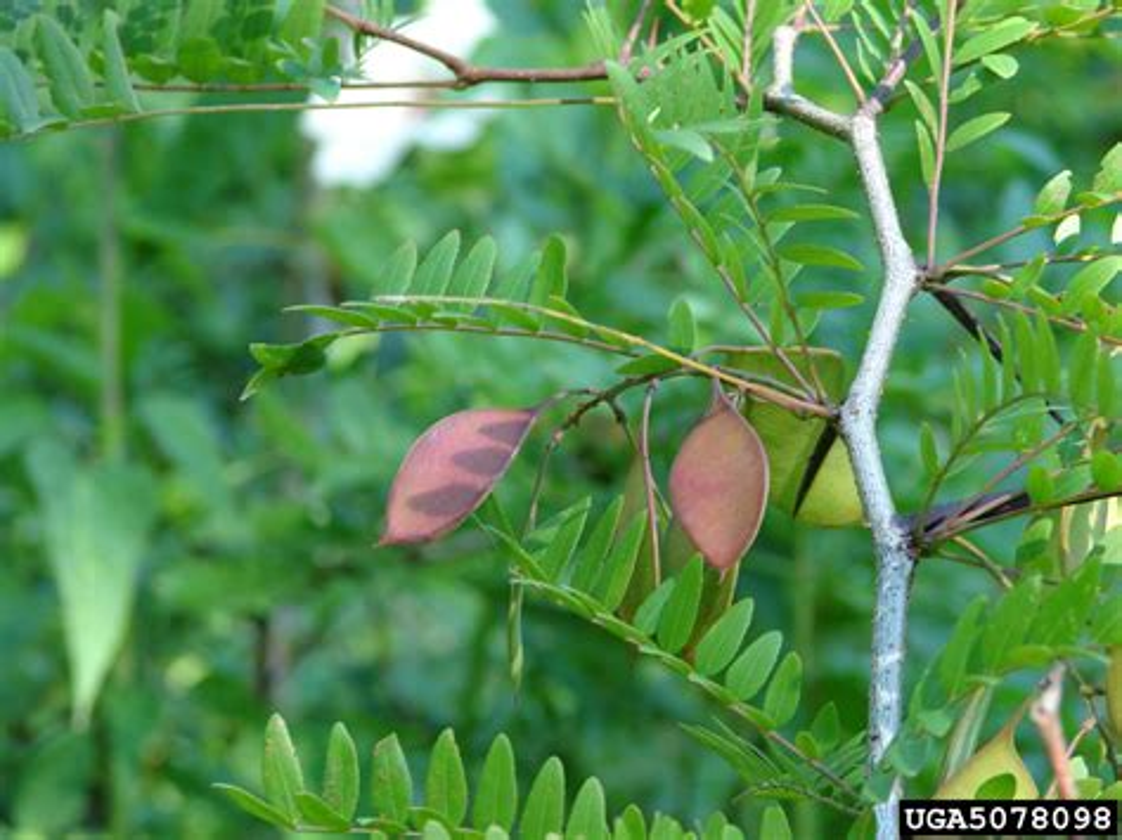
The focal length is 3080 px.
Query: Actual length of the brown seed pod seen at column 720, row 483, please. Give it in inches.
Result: roughly 1.5 in
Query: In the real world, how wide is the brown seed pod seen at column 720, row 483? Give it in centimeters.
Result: roughly 2.0 cm
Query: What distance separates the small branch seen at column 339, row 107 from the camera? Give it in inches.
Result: roughly 28.2 in
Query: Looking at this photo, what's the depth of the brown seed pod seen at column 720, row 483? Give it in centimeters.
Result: roughly 64.9 cm
